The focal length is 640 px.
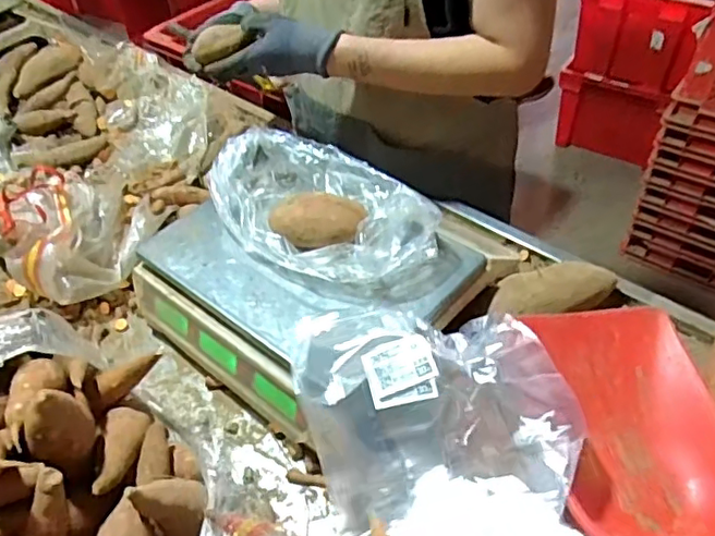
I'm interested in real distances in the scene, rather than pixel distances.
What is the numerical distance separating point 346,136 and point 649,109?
1.562 metres

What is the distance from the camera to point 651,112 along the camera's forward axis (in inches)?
81.95

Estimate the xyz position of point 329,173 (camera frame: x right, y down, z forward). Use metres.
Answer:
(-0.033, -0.110, 0.747)

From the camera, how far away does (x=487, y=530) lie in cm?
51.4

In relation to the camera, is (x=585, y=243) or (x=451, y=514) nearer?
(x=451, y=514)

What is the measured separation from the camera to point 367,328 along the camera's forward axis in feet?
1.906

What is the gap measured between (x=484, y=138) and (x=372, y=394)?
44.7 centimetres

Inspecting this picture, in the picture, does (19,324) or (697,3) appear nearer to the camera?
(19,324)

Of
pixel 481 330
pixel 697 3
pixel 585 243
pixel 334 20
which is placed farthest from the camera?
pixel 585 243

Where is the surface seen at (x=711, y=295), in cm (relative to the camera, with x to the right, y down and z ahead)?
(100.0, 7.9, 185.2)

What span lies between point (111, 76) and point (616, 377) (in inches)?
35.92

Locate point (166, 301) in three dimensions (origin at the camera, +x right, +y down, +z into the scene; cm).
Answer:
(-21.2, 3.7, 70.1)

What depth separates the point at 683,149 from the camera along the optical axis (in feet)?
5.532

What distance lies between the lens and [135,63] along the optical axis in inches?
43.26

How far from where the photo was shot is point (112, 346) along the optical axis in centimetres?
73.9

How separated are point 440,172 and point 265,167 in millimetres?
263

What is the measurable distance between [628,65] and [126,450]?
204.7 centimetres

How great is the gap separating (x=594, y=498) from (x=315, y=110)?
23.61 inches

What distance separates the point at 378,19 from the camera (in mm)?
757

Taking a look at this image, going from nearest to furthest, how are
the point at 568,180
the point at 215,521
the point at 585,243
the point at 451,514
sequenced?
the point at 215,521 → the point at 451,514 → the point at 585,243 → the point at 568,180

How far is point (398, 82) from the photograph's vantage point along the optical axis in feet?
2.483

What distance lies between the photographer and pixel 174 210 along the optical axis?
853 millimetres

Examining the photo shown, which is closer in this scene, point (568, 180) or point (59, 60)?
point (59, 60)
